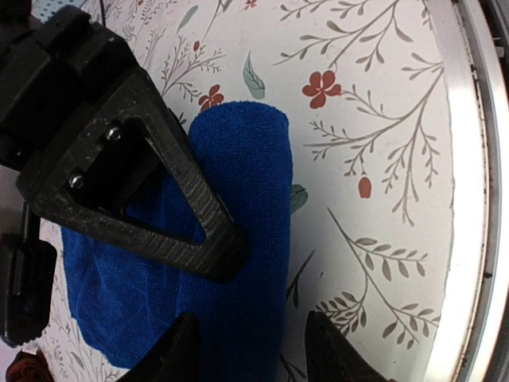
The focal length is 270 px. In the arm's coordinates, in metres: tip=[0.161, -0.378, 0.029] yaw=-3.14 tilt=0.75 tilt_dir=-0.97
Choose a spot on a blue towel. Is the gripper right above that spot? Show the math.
Blue towel: pixel (126, 298)
Spot straight below the gripper: (253, 324)
Offset right in the picture ≈ -0.091 m
Offset up in the picture ≈ -0.007 m, ignoring height (the point only appears above the landing spot because of the viewpoint)
Picture right, in the arm's axes = (cos(yaw), sin(yaw)) = (cos(-3.14), sin(-3.14)) = (-1.000, -0.002)
Picture up, in the arm's axes = (-sin(yaw), cos(yaw)) = (0.002, -1.000)
Move = offset right · picture right + offset up · picture up = -0.091 · (-1.000, -0.002) + (-0.007) · (0.002, -1.000) = (0.091, 0.007) m
Goal = tip + move = (0.161, -0.378) + (0.091, 0.007) = (0.252, -0.371) m
Length of the move = √(0.091² + 0.007²) = 0.091 m
Lined up (within 0.02 m)? 0.091 ≥ 0.02, so no
